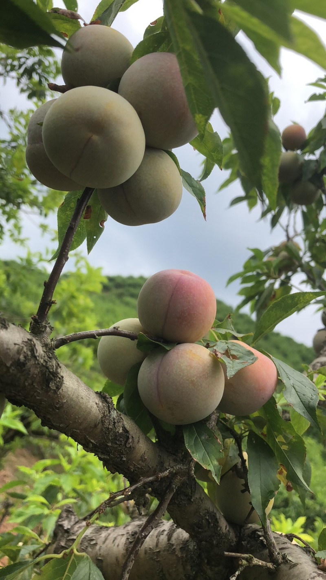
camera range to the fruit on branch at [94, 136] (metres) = 0.294
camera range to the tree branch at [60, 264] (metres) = 0.303
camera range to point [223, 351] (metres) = 0.365
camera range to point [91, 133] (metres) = 0.294
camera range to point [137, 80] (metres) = 0.315
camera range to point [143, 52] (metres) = 0.331
